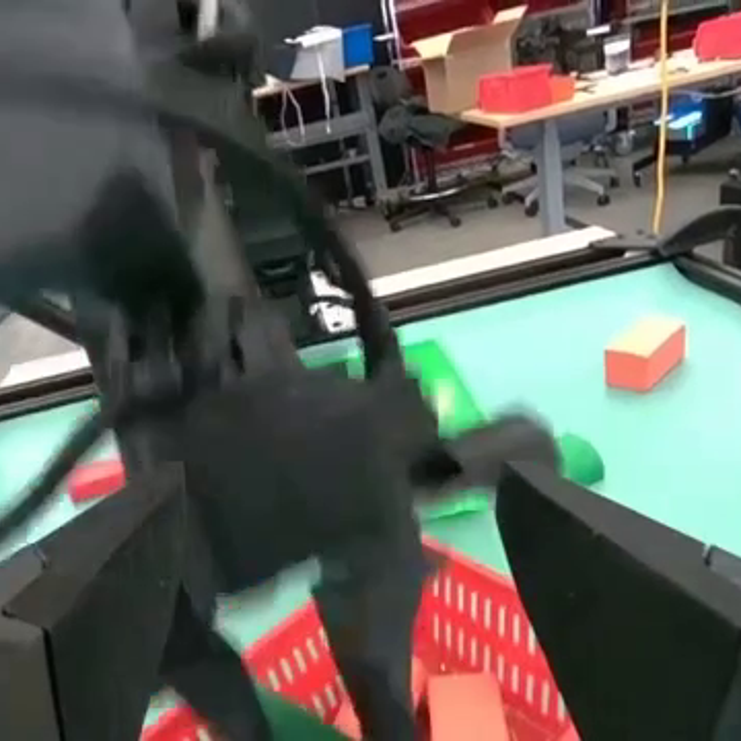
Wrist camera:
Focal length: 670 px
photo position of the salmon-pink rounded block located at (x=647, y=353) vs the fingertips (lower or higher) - higher
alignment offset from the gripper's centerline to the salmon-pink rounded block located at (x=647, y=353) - right 24.1 centimeters, down 9.0 centimeters
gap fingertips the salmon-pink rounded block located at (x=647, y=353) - 41.9 centimeters
